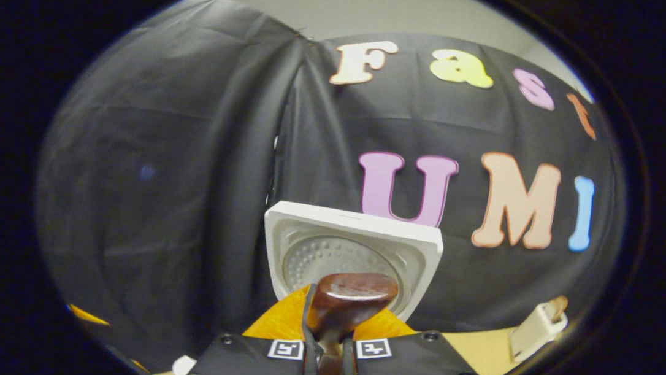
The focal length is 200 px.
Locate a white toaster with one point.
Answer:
(541, 326)

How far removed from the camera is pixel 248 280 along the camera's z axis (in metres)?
0.55

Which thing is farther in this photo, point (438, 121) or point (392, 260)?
point (438, 121)

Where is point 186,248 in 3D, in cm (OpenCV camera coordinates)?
(-48.4, 21.5, 48.6)

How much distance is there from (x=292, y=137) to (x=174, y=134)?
0.40 m

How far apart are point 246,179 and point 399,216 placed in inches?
18.56

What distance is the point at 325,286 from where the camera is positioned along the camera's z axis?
0.07m

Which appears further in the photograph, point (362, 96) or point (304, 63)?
point (304, 63)

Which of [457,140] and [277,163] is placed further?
[277,163]

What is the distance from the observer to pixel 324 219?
19.3 cm

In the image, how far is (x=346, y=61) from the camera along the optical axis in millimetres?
674

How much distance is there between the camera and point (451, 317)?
44.0 centimetres

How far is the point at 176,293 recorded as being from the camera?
388 millimetres

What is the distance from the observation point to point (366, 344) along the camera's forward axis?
0.06m

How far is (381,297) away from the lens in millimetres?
60

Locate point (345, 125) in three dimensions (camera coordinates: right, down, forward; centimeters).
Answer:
(4.4, -24.7, 65.8)

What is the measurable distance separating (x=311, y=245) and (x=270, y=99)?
62.8 centimetres

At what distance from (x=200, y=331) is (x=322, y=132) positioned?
0.98m
